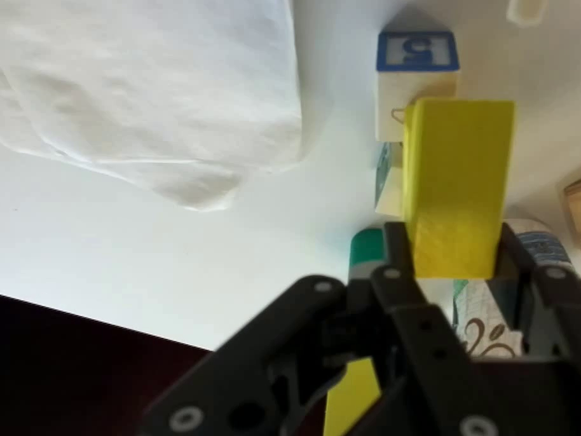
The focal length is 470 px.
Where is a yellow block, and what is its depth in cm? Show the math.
Pixel: (459, 131)
Edge pixels: (453, 277), (460, 100)
Size in pixels = √((460 − 453)² + (277 − 100)²) = 177 px
Actual size ≈ 5.8 cm
Depth = focal length × actual size / size in pixels = 470 × 5.8 / 177 = 15.4 cm
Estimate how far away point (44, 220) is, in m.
0.270
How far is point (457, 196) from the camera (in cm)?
14.8
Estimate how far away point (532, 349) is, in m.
0.123
